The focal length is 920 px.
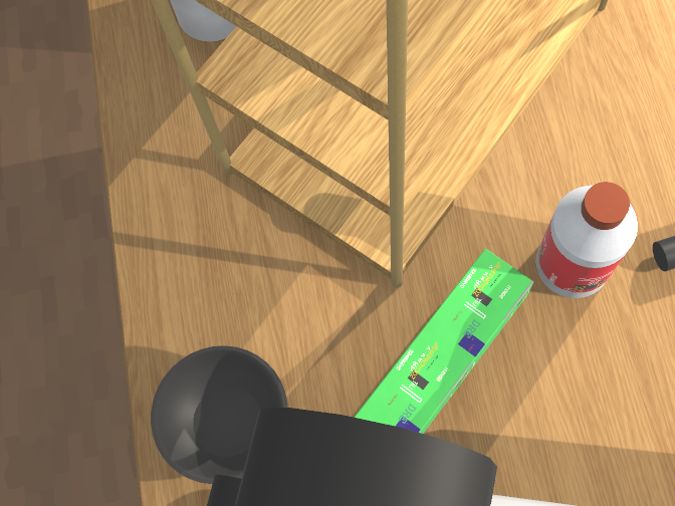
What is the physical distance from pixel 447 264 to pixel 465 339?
81 mm

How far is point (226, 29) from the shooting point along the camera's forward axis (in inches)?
31.87

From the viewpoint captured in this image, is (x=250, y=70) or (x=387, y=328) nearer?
(x=250, y=70)

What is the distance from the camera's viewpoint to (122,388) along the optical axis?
4.554ft

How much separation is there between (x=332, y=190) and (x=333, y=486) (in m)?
0.553

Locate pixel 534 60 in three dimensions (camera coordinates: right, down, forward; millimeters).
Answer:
(168, -163, 783)

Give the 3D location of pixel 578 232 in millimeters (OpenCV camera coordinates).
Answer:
(167, -14, 639)

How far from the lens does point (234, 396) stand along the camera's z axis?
0.715 m

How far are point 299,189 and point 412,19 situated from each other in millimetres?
288

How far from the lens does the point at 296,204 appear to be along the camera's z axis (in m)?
0.752

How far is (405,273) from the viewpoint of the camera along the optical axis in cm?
74.4

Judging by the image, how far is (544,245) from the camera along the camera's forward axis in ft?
2.284

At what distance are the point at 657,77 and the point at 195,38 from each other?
404 mm

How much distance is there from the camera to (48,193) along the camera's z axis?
4.931ft

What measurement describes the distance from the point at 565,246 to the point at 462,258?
113 mm

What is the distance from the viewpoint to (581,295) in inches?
28.45

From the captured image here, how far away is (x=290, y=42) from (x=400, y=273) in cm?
26.5

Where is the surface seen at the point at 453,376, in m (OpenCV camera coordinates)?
(0.085, 0.091, 0.677)

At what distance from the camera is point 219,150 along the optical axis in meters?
0.737
